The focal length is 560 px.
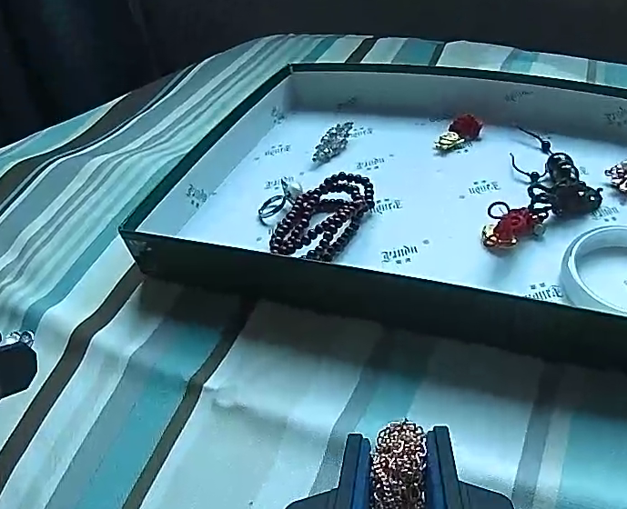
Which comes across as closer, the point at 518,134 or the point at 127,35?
the point at 518,134

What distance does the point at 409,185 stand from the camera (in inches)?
13.08

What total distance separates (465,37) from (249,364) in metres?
0.66

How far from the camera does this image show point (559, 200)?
0.28 metres

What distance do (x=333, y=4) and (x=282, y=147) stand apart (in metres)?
0.51

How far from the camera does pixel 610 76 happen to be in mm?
435

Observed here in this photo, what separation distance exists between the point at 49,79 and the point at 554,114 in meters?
0.77

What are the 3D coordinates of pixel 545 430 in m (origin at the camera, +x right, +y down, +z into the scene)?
(0.090, 0.069, 0.197)

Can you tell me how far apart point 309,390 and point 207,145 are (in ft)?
0.63

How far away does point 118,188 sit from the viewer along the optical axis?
16.07 inches

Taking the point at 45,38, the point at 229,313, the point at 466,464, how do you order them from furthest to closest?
1. the point at 45,38
2. the point at 229,313
3. the point at 466,464

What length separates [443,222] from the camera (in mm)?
301

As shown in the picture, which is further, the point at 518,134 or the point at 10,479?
the point at 518,134

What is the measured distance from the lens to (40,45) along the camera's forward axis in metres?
0.76

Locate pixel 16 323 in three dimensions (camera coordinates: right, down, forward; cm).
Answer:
(-19.1, 3.8, 31.8)

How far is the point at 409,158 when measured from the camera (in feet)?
1.17

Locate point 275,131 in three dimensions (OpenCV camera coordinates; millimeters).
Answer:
(-30, -94, 419)

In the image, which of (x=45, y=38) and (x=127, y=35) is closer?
(x=45, y=38)

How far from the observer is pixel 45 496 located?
222 mm

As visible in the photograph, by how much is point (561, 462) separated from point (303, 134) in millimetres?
293

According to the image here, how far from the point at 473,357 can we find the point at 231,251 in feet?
0.40

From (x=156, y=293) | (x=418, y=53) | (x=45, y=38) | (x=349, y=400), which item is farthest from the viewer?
(x=45, y=38)

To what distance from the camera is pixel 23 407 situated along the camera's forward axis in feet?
0.87
